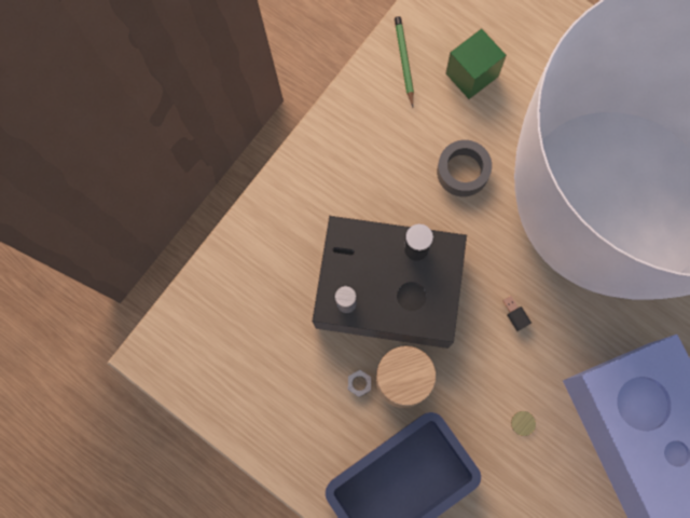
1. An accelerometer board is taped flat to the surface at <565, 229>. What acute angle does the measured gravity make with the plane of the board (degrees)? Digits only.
1
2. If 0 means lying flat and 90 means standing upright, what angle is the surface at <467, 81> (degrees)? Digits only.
90
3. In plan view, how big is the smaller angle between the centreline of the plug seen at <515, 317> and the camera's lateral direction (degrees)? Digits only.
60
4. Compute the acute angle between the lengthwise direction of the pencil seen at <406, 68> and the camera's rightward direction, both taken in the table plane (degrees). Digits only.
82
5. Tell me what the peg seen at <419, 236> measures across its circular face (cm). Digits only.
2.0
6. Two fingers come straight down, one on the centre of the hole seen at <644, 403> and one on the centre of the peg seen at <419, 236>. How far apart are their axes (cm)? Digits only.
21.3
